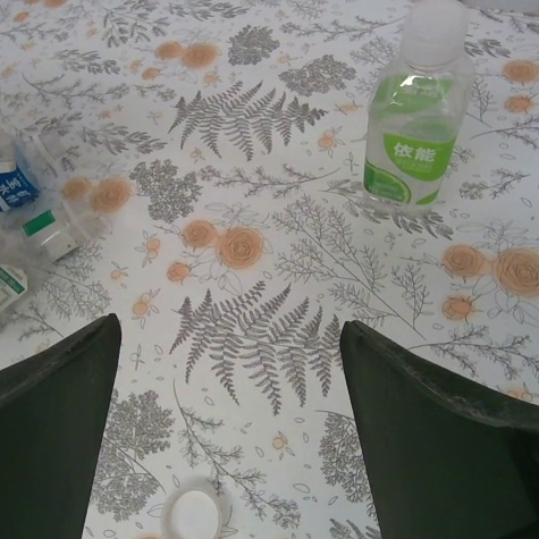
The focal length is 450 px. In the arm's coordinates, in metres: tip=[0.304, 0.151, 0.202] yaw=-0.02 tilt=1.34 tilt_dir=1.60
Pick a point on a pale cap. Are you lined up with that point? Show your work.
Pale cap: pixel (434, 25)
Going straight down, the gripper lands at: (288, 417)
Error right in the image ≈ 0.103 m
Error up in the image ≈ 0.170 m
Image right, in the arm's axes = (cos(yaw), sin(yaw)) = (cos(-0.02), sin(-0.02)) = (1.000, -0.020)
Image up, in the arm's axes = (-sin(yaw), cos(yaw)) = (0.020, 1.000)
Move = error right × image right + error up × image up = 0.103 × (1.000, -0.020) + 0.170 × (0.020, 1.000) = (0.106, 0.168) m
New position = tip + move = (0.304, 0.151) + (0.106, 0.168) = (0.410, 0.319) m
Length of the move = √(0.106² + 0.168²) = 0.199 m
Lined up (within 0.02 m)? 0.199 ≥ 0.02, so no
